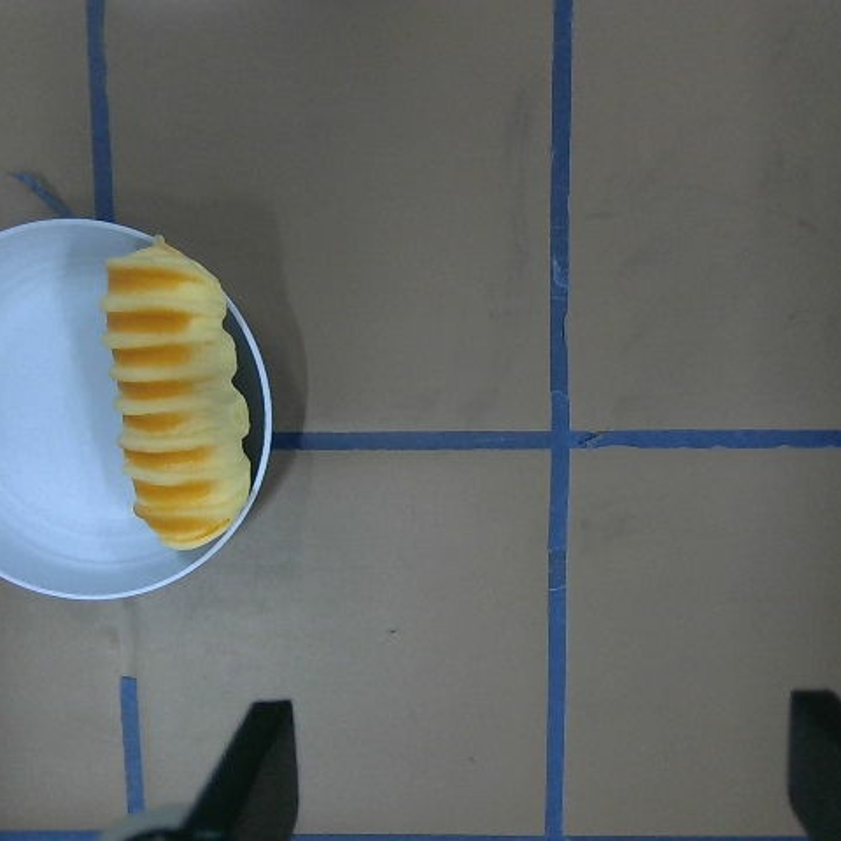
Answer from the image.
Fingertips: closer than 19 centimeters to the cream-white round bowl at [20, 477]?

no

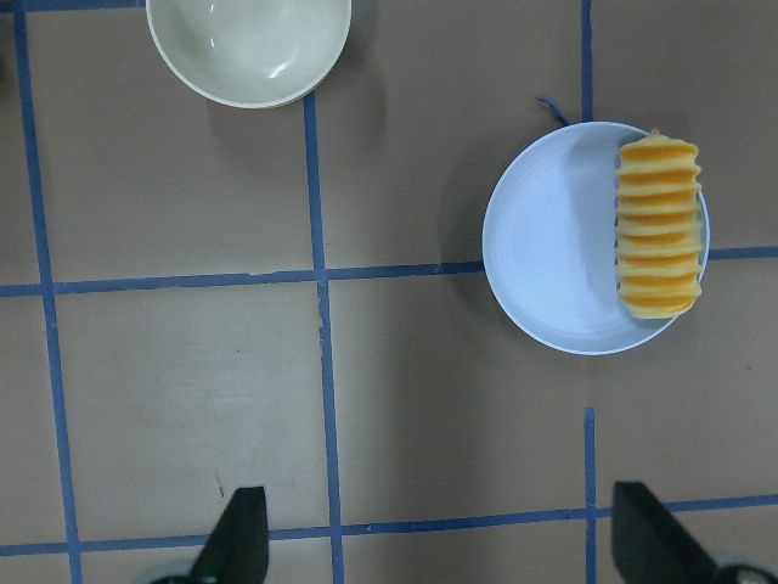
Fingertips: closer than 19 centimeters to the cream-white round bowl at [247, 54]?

no

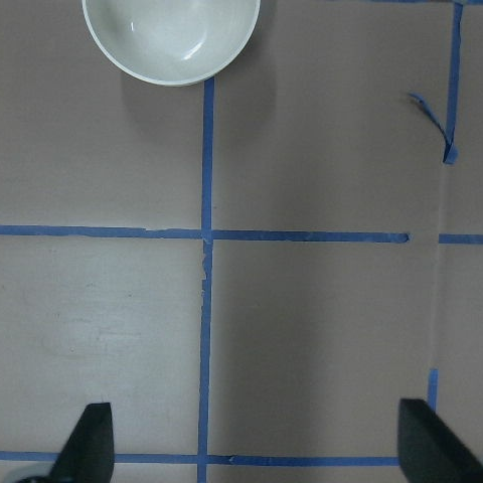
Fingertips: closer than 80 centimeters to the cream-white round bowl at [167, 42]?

yes

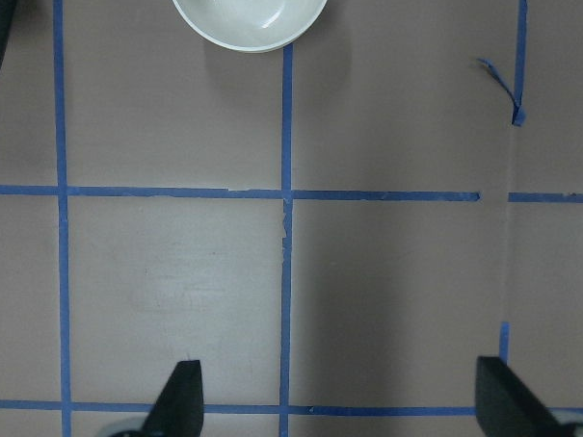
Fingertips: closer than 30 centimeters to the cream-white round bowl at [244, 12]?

no

